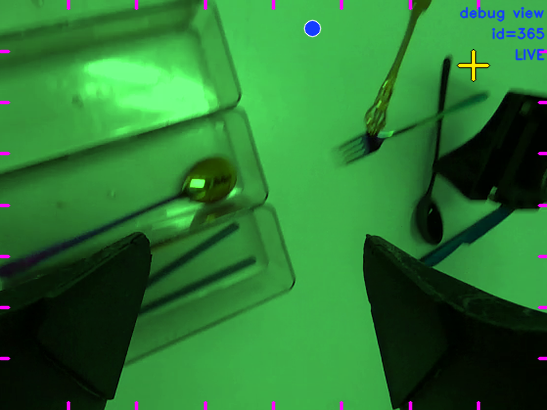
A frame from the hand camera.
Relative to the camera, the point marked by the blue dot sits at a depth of 370 millimetres.
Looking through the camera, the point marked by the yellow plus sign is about 446 millimetres away.
